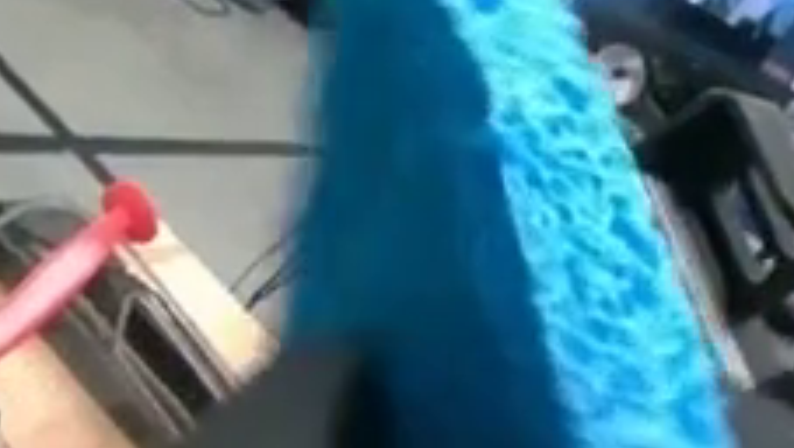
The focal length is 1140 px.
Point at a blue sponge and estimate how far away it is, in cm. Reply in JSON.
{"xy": [487, 271], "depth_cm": 8.2}
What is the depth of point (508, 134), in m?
0.083
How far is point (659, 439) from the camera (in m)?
0.075
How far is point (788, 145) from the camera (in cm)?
20.4
